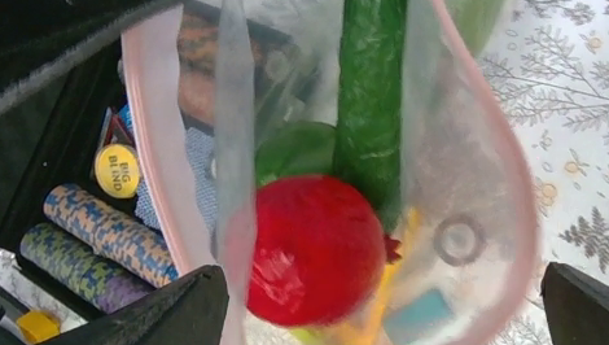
> Tell me: point (27, 144) or point (358, 39), which is nearer the camera?
A. point (27, 144) B. point (358, 39)
B
> Work out how far point (321, 33) is from the camera's viewpoint.
A. 20 in B. 7 in C. 12 in D. 33 in
A
> How far is point (267, 51) from me, looking through this camera?
A. 40 in B. 20 in
B
> Tell me the distance between point (86, 153) and point (358, 39).
A. 16 in B. 8 in C. 4 in D. 2 in
A
> Report the depth value at point (86, 153).
A. 40 in B. 23 in
B
